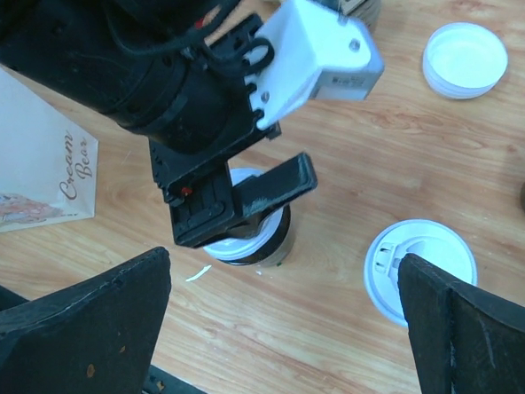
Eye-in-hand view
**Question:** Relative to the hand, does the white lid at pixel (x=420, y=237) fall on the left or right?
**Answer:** right

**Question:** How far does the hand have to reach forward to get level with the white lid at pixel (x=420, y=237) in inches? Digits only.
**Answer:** 4.0

